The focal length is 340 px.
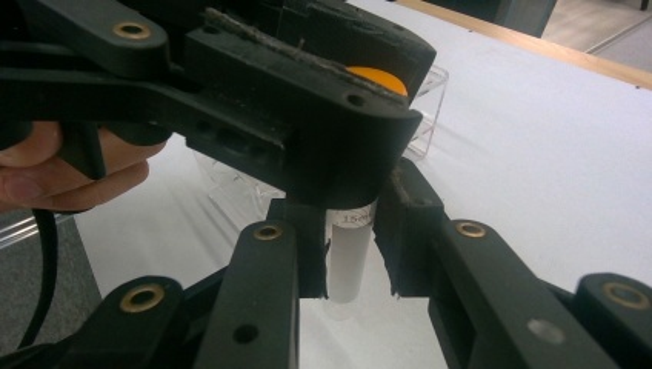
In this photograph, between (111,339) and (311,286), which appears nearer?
(111,339)

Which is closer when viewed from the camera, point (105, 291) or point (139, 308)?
point (139, 308)

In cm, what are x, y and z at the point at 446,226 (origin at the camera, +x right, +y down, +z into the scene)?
(3.1, 1.1, 8.5)

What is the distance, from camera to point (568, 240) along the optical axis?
213 mm

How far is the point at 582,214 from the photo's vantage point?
22.9cm

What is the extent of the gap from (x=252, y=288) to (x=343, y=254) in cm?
5.0

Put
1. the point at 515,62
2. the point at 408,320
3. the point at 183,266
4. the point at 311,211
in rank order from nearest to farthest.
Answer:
the point at 311,211, the point at 408,320, the point at 183,266, the point at 515,62

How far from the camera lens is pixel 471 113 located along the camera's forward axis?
0.315 metres

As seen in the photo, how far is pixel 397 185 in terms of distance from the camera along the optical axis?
9.4 centimetres

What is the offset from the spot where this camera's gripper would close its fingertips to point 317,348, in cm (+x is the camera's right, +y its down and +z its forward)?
(-1.3, 7.6, 5.6)

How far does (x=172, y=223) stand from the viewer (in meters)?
0.225

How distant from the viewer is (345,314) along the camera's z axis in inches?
7.10

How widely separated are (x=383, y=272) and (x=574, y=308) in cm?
13.2

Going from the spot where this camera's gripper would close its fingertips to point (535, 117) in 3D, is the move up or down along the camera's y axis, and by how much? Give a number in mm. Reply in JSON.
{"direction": "up", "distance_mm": 69}

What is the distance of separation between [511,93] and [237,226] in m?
0.301

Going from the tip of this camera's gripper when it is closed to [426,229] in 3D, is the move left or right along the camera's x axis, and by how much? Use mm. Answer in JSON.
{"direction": "right", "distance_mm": 17}

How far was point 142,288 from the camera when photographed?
6.9 centimetres

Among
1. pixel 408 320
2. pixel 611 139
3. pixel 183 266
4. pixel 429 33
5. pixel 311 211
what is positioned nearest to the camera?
pixel 311 211

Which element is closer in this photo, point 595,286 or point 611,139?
point 595,286

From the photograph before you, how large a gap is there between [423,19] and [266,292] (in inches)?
20.35

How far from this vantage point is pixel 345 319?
179mm

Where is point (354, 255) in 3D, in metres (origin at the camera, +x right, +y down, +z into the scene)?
(0.010, 0.024, 0.111)

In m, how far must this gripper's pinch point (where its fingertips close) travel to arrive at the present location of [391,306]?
0.098

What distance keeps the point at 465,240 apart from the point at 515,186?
200mm

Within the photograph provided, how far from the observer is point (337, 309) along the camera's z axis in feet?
0.596

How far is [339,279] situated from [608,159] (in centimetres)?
27.5

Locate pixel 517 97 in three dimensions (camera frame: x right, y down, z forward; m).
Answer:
(0.193, -0.087, 0.334)
